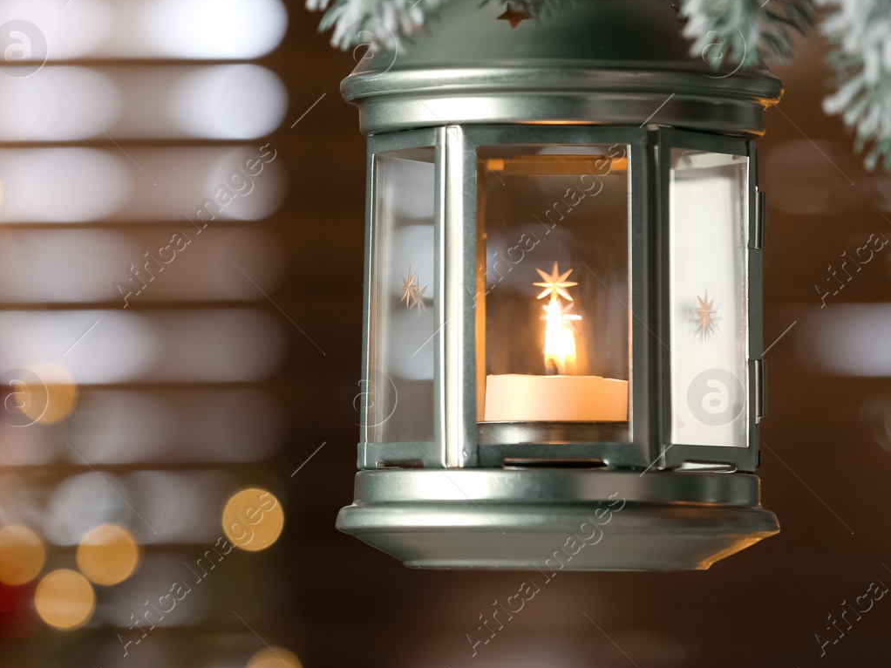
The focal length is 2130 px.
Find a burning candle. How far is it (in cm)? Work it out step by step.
Location: (556, 364)
Endpoints: (554, 420), (560, 267)
Apparent size = √((560 − 554)² + (420 − 267)²) = 153 px
Actual size ≈ 4.1 cm
Distance = focal length × actual size / apparent size = 2130 × 4.1 / 153 = 57.1 cm
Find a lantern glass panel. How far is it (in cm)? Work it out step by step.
Location: (707, 297)
Endpoints: (704, 152), (710, 445)
Apparent size = √((710 − 704)² + (445 − 152)²) = 293 px
Actual size ≈ 8.1 cm
Distance = focal length × actual size / apparent size = 2130 × 8.1 / 293 = 58.9 cm
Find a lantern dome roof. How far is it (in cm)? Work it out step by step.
Location: (562, 67)
Endpoints: (344, 79), (763, 67)
Apparent size = √((763 − 344)² + (79 − 67)²) = 419 px
Actual size ≈ 10.8 cm
Distance = focal length × actual size / apparent size = 2130 × 10.8 / 419 = 54.9 cm
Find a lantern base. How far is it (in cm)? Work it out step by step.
Location: (555, 518)
Endpoints: (342, 518), (777, 521)
Apparent size = √((777 − 342)² + (521 − 518)²) = 435 px
Actual size ≈ 11.0 cm
Distance = focal length × actual size / apparent size = 2130 × 11.0 / 435 = 53.9 cm
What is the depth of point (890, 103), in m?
0.46
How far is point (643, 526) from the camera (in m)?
0.53
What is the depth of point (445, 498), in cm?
54.9
